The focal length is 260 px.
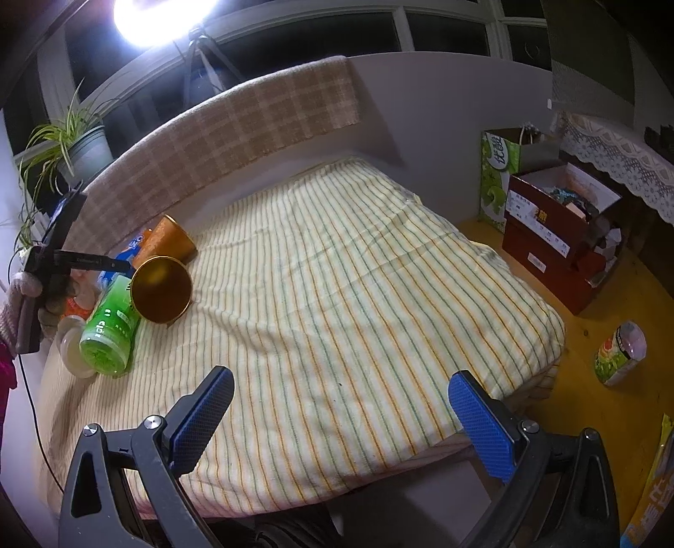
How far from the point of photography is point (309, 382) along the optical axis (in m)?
0.165

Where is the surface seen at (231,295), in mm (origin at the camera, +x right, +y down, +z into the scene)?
(-107, 4, 244)

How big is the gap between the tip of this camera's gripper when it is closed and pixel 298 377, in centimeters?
5.3

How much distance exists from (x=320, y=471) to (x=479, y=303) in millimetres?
156

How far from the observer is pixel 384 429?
0.134 m

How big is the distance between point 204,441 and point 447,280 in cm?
19.1

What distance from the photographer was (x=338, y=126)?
1.162ft

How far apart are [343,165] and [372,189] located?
0.349 feet

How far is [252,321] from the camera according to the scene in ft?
0.689

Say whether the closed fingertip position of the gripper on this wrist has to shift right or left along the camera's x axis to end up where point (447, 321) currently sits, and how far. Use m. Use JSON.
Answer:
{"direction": "right", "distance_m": 0.075}

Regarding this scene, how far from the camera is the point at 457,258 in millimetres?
205

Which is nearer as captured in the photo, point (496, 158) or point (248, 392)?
point (248, 392)

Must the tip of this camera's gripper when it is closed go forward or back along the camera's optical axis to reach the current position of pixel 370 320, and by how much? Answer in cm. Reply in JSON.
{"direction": "forward", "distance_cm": 5.6}

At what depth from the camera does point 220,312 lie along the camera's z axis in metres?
0.222

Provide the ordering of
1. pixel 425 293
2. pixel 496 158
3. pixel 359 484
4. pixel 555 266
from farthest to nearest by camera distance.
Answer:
pixel 496 158, pixel 555 266, pixel 425 293, pixel 359 484

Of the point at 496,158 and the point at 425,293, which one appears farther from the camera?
the point at 496,158

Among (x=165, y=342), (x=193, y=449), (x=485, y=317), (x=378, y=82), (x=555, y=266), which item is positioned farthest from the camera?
(x=555, y=266)

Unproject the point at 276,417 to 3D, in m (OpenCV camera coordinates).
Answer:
(-0.041, 0.082, 0.152)

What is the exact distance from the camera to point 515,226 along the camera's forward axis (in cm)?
43.9

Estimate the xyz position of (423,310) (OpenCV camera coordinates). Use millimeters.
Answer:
(61, 13, 179)

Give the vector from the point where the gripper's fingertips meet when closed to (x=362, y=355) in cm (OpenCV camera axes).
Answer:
(1.5, 0.6, 3.9)

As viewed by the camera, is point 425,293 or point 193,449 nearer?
point 193,449

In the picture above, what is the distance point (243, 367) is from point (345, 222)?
18.0 centimetres

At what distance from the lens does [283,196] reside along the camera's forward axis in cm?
34.7

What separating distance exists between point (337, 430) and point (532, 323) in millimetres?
153

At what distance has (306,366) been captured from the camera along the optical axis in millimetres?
172

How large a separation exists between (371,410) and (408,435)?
0.090 ft
